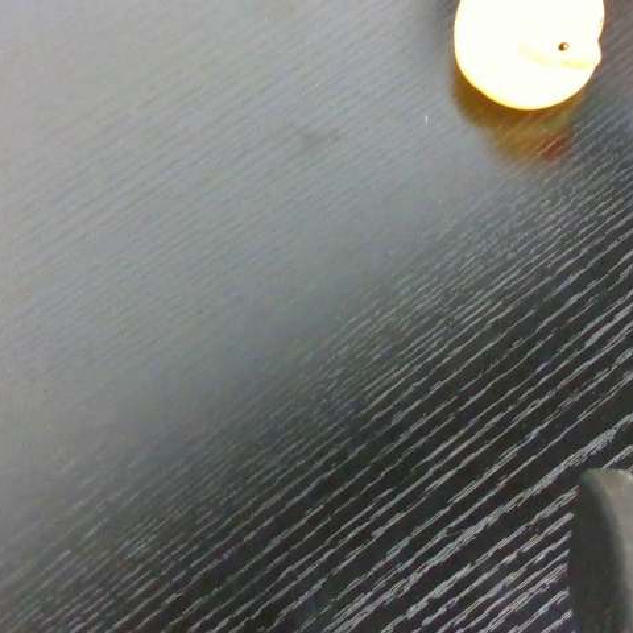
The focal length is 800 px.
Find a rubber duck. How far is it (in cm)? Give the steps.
Pixel: (529, 53)
Endpoints: (455, 55), (600, 55)
Size in the image = 600 − 455 = 145 px
Real size ≈ 5.0 cm
Depth = focal length × real size / size in the image = 800 × 5.0 / 145 = 27.6 cm
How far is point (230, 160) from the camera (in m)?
0.28
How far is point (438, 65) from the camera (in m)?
0.29
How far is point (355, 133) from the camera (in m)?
0.28
